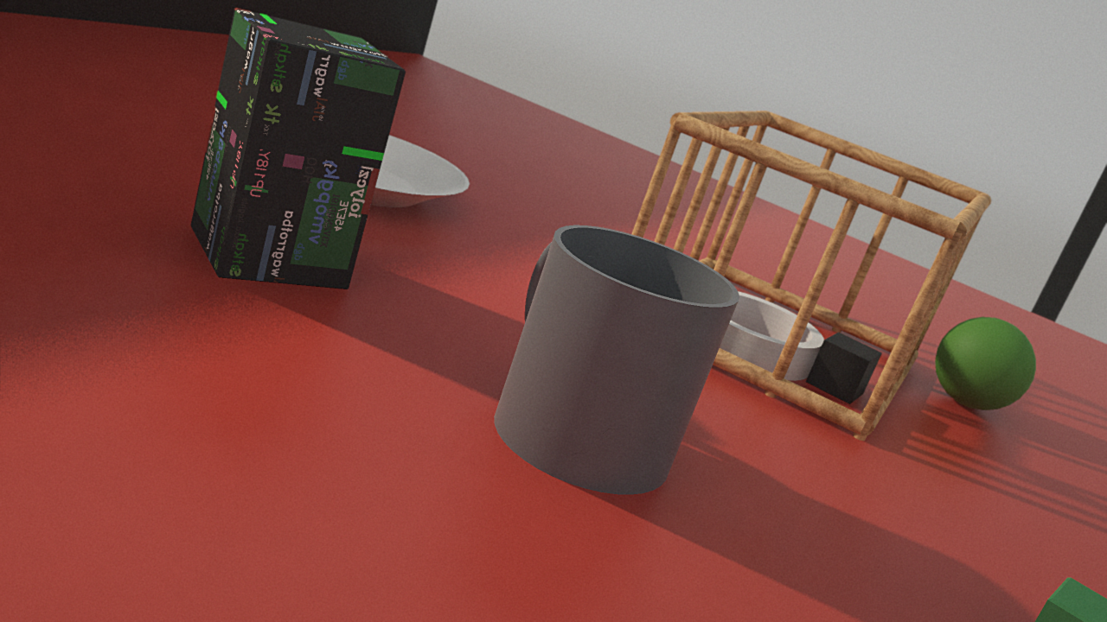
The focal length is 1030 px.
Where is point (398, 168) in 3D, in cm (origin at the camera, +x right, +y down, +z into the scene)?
(-12.5, -11.4, 83.1)

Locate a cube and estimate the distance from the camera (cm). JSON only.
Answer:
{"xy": [843, 367], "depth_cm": 66.9}

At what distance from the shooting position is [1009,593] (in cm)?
49.4

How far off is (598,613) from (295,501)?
0.119m

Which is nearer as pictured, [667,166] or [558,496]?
[558,496]

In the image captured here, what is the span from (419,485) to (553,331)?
0.289 feet

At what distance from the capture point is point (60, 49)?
0.876 meters

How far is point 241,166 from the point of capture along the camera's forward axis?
0.523 m

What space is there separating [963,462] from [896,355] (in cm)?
9.5

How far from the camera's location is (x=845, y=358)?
668 millimetres

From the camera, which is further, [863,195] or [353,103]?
[863,195]

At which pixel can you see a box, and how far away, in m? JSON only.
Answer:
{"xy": [293, 152], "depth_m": 0.532}

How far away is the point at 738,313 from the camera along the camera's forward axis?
0.744 m

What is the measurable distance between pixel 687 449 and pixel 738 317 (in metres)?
0.235

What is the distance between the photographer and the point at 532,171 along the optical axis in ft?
3.308

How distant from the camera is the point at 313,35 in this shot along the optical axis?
55.0 cm

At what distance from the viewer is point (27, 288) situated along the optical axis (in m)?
0.468

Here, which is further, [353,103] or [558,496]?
[353,103]

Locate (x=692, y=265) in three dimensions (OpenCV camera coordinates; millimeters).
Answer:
(67, -22, 501)
